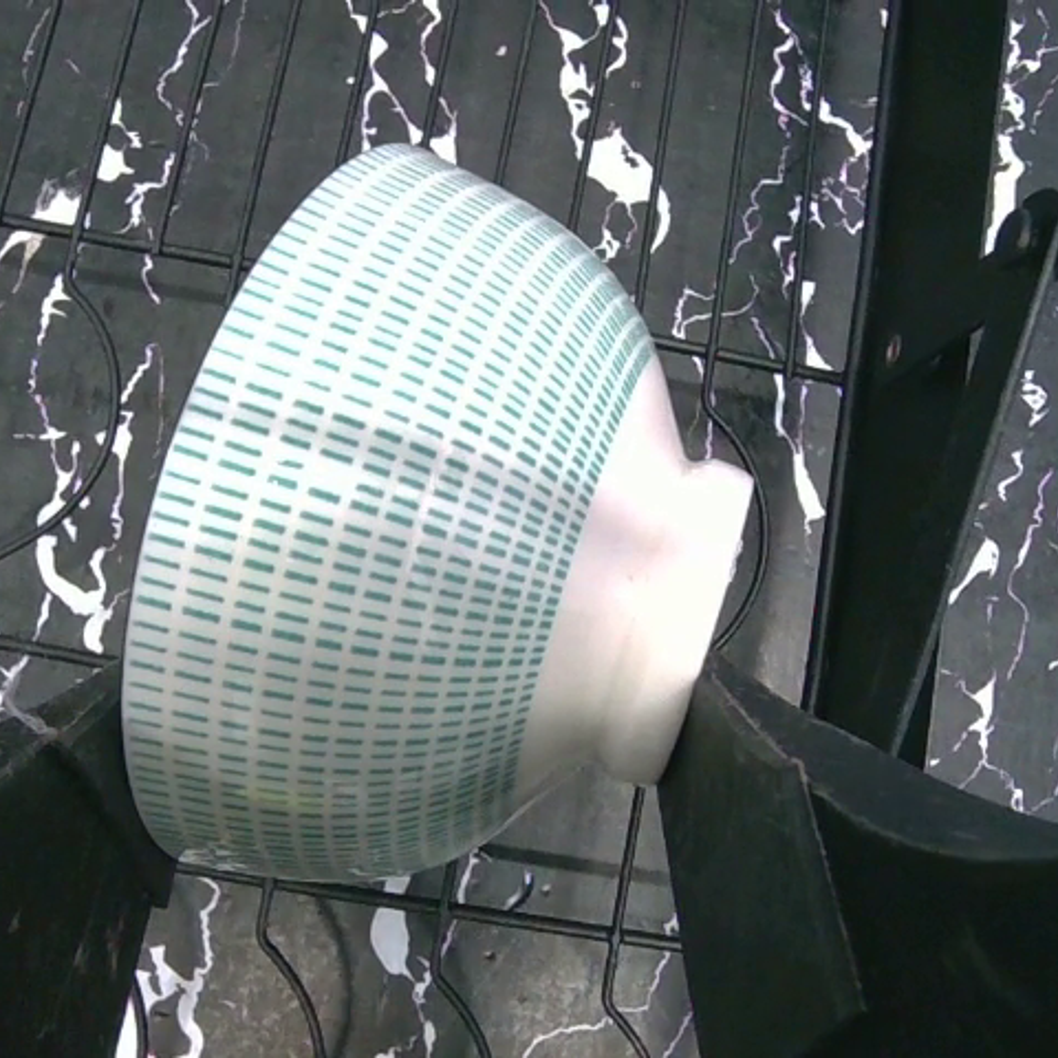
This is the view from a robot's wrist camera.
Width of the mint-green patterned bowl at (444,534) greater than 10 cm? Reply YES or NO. NO.
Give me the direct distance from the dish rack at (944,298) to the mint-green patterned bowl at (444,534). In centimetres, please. 13.6 cm.
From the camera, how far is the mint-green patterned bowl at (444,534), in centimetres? 10.0 cm.
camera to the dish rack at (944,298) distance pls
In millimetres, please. 186 mm.
